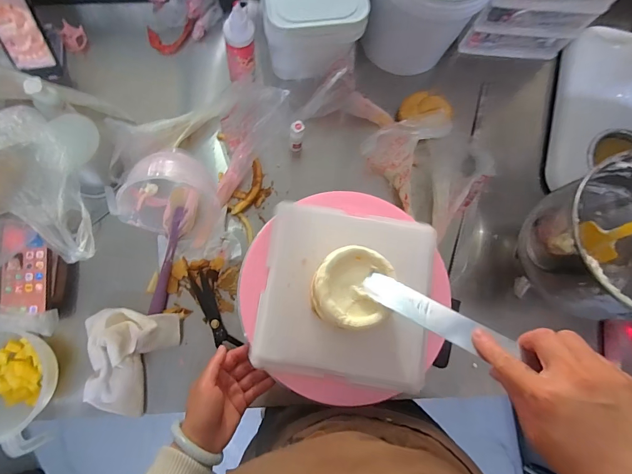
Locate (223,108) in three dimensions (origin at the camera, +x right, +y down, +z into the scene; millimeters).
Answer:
(-168, -228, 644)

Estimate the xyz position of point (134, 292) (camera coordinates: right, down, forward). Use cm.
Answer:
(-33.8, 10.3, 64.9)

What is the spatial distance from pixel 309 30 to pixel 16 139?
466 millimetres

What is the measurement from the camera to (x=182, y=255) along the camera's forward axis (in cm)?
61.6

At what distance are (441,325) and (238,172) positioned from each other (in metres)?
0.418

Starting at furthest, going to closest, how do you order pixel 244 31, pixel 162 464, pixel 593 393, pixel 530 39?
pixel 530 39
pixel 244 31
pixel 162 464
pixel 593 393

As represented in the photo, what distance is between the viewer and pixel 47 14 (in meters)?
0.707

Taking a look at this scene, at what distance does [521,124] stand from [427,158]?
0.652 metres

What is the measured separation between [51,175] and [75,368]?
0.347 meters

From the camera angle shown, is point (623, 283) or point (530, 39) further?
point (530, 39)

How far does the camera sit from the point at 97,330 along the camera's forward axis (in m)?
0.535

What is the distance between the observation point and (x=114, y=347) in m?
0.512

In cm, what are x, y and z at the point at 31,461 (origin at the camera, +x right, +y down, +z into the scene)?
(-95.7, 75.6, 113.5)

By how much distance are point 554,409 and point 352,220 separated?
304mm

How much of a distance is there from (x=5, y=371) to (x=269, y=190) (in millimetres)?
522

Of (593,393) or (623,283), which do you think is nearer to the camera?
(593,393)

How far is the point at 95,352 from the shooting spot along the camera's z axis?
526 millimetres

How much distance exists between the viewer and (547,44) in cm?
76.6

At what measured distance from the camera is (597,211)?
0.667 meters

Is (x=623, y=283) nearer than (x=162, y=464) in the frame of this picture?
No

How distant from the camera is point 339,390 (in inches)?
18.91

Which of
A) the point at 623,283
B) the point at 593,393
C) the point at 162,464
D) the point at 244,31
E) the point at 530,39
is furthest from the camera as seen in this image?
the point at 530,39

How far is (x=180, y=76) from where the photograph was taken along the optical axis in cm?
83.6
